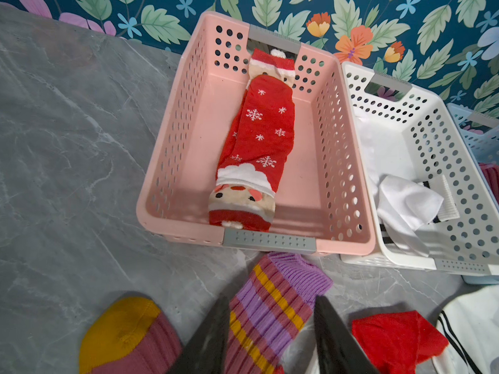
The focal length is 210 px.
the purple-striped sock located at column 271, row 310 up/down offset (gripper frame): Down: 12 cm.
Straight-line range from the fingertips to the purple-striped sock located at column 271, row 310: 14 cm.
